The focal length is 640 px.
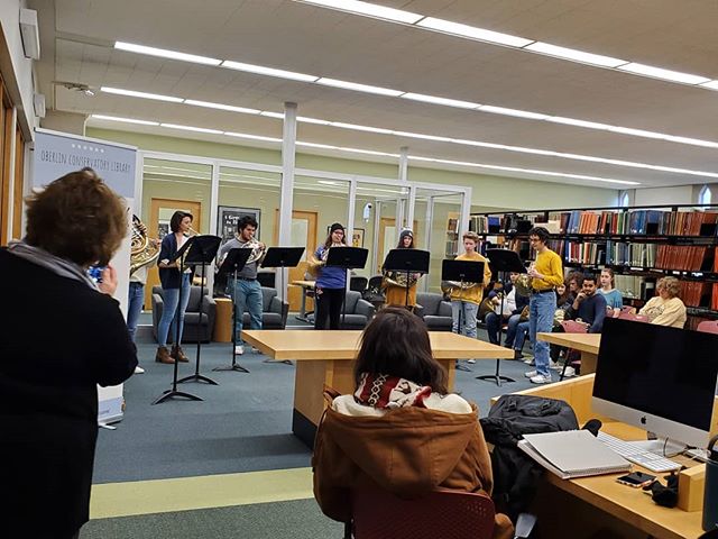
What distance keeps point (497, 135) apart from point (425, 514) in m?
9.02

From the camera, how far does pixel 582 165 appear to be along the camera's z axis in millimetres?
12727

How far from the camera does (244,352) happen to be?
23.5 ft

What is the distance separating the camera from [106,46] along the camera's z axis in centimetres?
660

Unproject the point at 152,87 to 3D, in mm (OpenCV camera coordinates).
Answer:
(-2663, -2345, 8234)

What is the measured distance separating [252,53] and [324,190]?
361cm

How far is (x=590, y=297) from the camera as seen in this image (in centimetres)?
731

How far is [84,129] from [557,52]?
866cm

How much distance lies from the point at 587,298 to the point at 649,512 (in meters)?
6.06

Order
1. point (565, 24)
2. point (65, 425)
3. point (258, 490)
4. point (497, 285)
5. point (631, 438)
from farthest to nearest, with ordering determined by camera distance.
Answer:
1. point (497, 285)
2. point (565, 24)
3. point (258, 490)
4. point (631, 438)
5. point (65, 425)

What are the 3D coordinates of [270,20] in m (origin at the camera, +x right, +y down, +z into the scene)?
(-0.76, -2.14, 5.52)

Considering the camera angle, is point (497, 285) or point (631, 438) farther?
point (497, 285)

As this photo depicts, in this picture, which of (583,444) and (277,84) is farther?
(277,84)

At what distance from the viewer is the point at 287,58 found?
662 cm

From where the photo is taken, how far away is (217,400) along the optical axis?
5078 millimetres

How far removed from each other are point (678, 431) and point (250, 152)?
11559 millimetres

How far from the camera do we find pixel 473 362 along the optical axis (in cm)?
750

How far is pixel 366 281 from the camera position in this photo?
10281 millimetres

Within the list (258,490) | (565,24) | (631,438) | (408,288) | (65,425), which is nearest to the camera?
(65,425)

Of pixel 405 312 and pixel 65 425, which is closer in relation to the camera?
pixel 65 425

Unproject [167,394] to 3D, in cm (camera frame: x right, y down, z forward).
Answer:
(-146, 95, 488)

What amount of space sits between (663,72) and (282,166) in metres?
4.87

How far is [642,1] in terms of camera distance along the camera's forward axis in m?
4.56
